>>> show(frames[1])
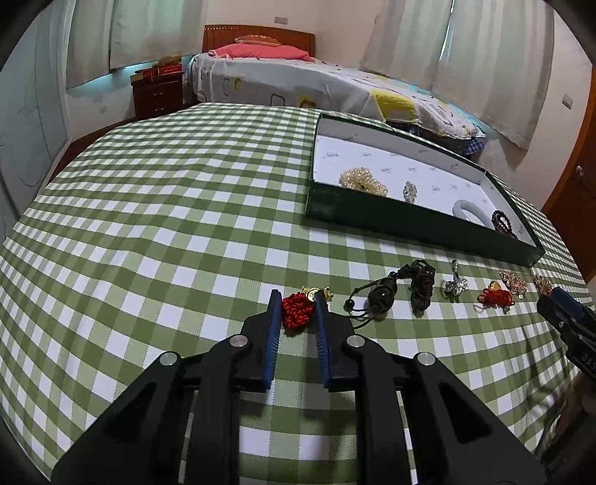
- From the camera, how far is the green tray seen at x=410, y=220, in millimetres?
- Around 174 mm.
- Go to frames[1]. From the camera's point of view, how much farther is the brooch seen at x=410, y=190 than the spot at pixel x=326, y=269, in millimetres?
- Around 81 mm.
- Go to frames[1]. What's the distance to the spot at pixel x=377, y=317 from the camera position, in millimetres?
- Around 134 mm.
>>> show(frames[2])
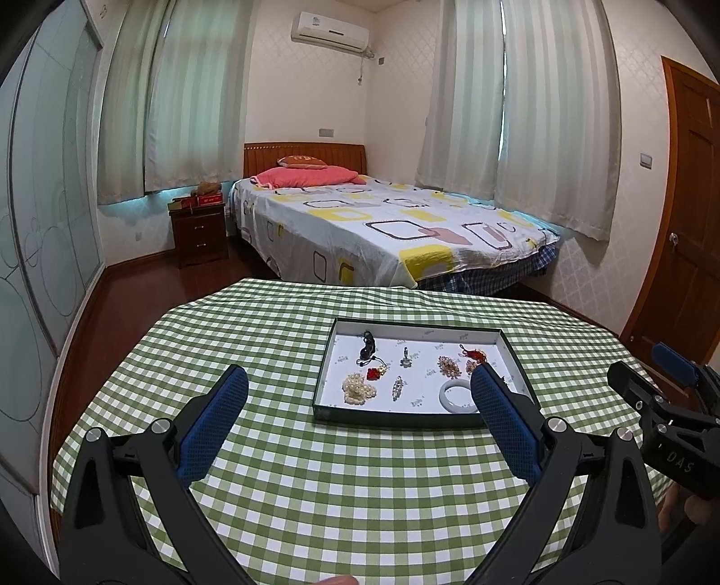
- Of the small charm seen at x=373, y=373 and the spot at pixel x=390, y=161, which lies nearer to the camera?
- The small charm seen at x=373, y=373.
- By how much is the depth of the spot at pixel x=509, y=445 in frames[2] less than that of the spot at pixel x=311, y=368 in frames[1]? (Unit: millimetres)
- 34 mm.
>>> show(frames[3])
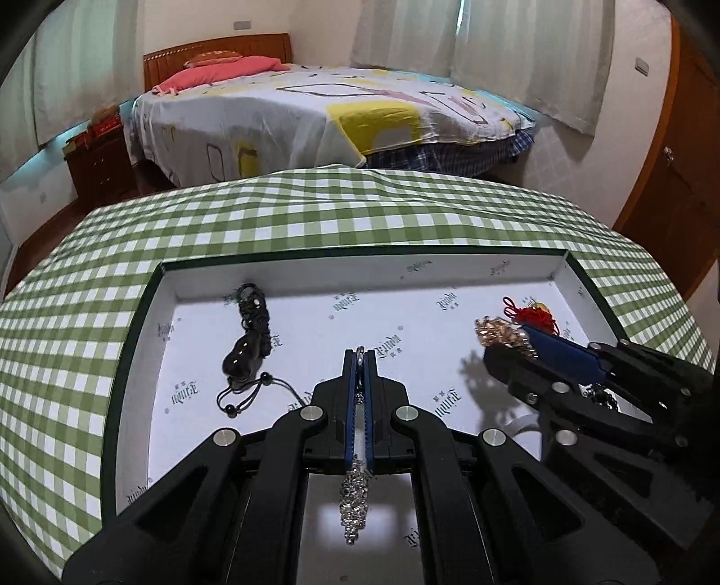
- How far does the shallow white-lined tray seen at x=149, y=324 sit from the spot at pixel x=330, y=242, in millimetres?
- Around 154 mm.
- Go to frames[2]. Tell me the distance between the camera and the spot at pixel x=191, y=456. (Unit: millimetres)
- Around 62 mm.
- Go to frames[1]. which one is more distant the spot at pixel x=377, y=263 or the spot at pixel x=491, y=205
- The spot at pixel x=491, y=205.
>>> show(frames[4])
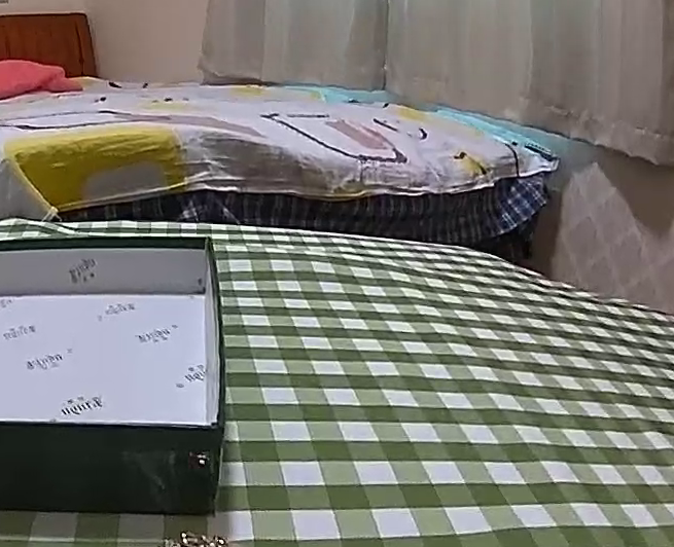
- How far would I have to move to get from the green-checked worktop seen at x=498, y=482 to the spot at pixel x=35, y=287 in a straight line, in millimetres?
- Around 287 mm.
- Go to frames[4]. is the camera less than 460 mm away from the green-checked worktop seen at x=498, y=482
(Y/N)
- Y.
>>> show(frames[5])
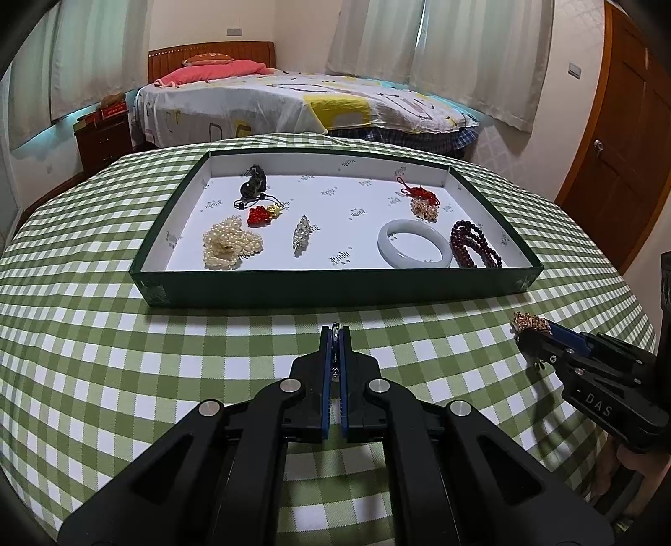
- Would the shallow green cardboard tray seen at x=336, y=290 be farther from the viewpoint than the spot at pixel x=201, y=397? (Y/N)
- Y.
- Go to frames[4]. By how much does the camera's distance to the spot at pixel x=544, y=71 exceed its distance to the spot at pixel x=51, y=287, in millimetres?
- Around 1213 mm.
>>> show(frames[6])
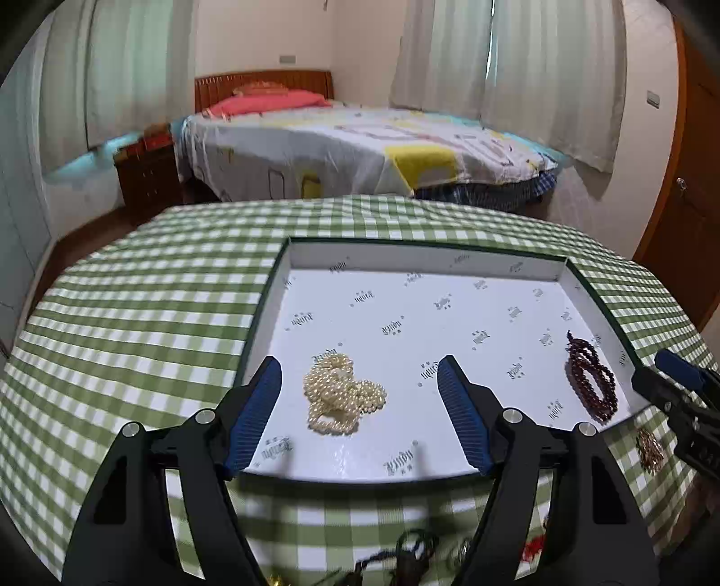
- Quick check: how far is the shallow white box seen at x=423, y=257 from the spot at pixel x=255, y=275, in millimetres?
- Around 171 mm.
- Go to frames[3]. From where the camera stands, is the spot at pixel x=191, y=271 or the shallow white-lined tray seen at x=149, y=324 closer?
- The shallow white-lined tray seen at x=149, y=324.
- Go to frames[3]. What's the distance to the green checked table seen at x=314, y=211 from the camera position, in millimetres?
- Around 246 mm.
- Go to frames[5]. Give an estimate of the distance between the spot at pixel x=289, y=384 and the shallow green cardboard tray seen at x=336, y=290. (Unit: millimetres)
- Around 85 mm.
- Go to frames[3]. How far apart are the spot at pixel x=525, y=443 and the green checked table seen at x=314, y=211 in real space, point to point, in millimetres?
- Around 245 mm.
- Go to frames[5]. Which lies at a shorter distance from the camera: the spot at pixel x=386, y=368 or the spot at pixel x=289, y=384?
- The spot at pixel x=289, y=384.
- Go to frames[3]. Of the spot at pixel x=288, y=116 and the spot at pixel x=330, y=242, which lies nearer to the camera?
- The spot at pixel x=330, y=242.
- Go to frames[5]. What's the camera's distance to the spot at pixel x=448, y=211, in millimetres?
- Around 296 mm.
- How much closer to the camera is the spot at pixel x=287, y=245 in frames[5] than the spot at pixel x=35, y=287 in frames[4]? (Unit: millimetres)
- 148 mm.
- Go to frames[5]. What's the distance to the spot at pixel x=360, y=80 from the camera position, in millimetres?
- Around 1471 mm.
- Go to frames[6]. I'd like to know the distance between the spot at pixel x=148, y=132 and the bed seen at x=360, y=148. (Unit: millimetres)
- Around 1834 mm.
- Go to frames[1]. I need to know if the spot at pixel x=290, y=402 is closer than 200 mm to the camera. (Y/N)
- Y.
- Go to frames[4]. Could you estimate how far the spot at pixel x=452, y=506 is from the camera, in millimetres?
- Around 220 mm.
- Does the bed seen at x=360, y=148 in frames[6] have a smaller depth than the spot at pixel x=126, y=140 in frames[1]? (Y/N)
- N.
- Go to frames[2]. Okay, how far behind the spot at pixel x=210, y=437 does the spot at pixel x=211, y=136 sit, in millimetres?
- Around 1764 mm.
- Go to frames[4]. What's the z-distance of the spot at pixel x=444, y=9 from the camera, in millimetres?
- Around 1720 mm.
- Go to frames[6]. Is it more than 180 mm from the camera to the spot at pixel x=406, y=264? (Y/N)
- Y.
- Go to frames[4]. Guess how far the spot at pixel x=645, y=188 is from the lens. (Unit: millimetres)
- Around 1555 mm.
